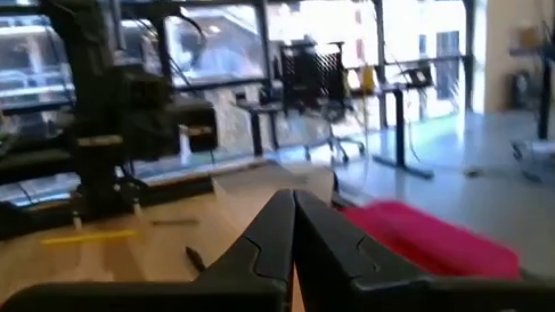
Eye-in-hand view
Q1. Measure how much further back the point at [25, 104] is relative to the point at [521, 235]. In cm, please. No need to be exact. Spell it out.
A1. Eighty-one centimetres

Q2. How far is it from the point at [25, 104] over to the point at [100, 248]? In cm, please. No need to be exact. Spell it out.
A2. Three hundred four centimetres

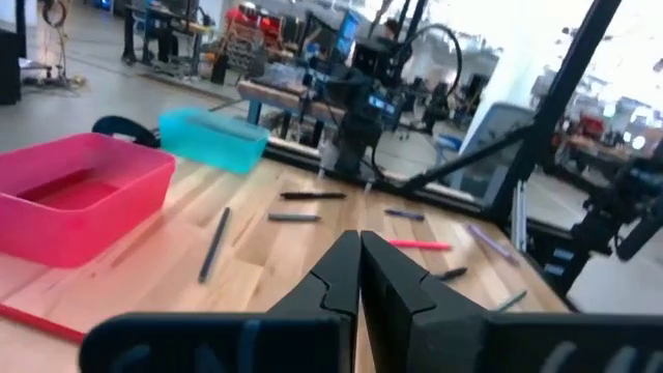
Q3. Measure how much further back the point at [168, 32] is relative to the point at [409, 275]. In cm, please. No need to be exact. Spell it out.
A3. Four hundred sixty-five centimetres

Q4. How far is it from the point at [168, 32] over to the point at [69, 356]? In cm, please. No need to be exact. Spell it out.
A4. Five hundred fifty centimetres

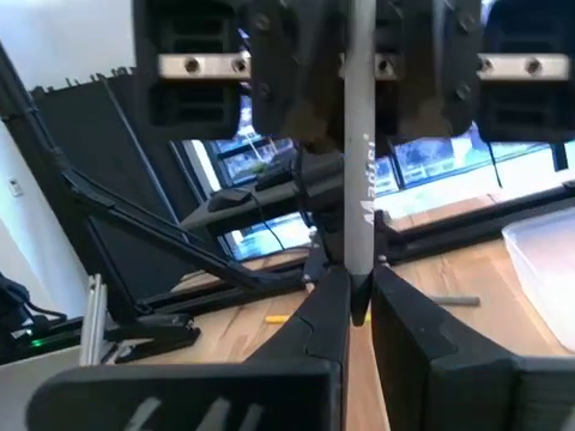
Q5. How far is it from the point at [260, 198] over to the point at [246, 351]? In cm, please. No need to be exact. Spell it out.
A5. Fifty-one centimetres

